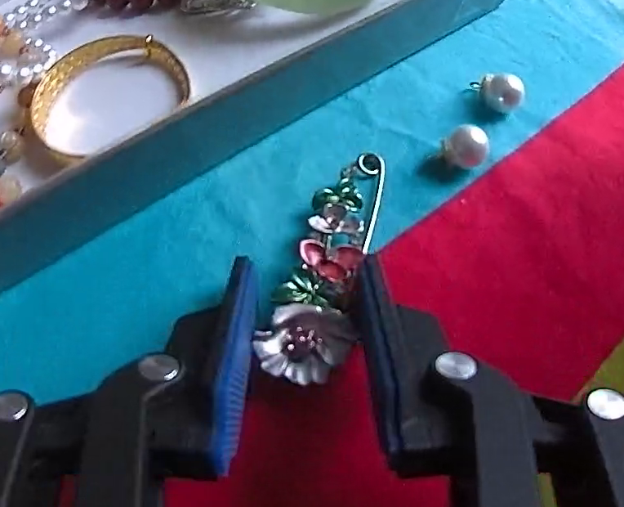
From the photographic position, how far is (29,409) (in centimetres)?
7.1

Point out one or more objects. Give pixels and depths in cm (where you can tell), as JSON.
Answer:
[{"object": "gold bangle", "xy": [109, 94]}, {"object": "flower brooch", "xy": [322, 266], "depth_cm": 13.3}, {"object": "striped bedspread", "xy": [554, 233], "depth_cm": 14.2}, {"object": "teal box", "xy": [162, 135], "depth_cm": 12.7}]

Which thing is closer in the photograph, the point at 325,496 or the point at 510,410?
the point at 510,410

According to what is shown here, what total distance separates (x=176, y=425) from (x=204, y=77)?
13.3cm

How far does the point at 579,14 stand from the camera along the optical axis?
0.194 meters

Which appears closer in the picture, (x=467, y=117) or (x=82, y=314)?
(x=82, y=314)

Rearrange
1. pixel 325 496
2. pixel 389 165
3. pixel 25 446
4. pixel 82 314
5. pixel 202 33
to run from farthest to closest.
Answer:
1. pixel 202 33
2. pixel 389 165
3. pixel 82 314
4. pixel 325 496
5. pixel 25 446

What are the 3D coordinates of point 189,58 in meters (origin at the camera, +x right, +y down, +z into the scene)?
(-0.047, -0.073, 0.176)

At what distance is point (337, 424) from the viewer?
0.119m

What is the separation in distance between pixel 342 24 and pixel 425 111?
5.3 cm

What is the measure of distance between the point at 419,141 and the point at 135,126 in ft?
0.315

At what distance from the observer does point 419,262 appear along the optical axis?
13.9 centimetres

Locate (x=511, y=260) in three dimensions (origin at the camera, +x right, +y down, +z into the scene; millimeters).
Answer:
(58, 4, 138)

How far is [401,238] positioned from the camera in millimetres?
143

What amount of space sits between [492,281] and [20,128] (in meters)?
0.164

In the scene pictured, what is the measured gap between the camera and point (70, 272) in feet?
0.451

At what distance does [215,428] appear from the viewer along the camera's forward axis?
76mm

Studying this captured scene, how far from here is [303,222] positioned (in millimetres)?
146
